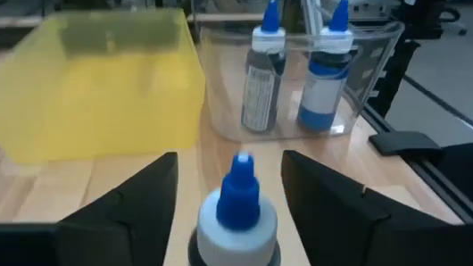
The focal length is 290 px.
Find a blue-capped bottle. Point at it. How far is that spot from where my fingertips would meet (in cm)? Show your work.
Where the fingertips would meet: at (233, 162), depth ≈ 11.0 cm
Blue-capped bottle: at (234, 244), depth ≈ 8.6 cm
Forward = object depth - fingertip depth = 8.6 - 11.0 = -2.4 cm
Right of the fingertips ≈ -0.2 cm
Down from the fingertips ≈ 2.1 cm
Distance = √(forward² + right² + down²) = √((-2.4)² + (-0.2)² + 2.1²) = 3.2 cm
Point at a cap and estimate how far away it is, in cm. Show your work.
Pixel: (237, 203)
Edges: (220, 191), (259, 191)
Size in pixels = 259 - 220 = 39 px
True size ≈ 1.2 cm
Distance = focal length × true size / size in pixels = 290 × 1.2 / 39 = 8.9 cm
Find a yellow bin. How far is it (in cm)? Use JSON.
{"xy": [107, 82], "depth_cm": 38.1}
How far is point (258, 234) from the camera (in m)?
0.089
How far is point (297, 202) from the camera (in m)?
0.092
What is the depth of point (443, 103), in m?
1.943
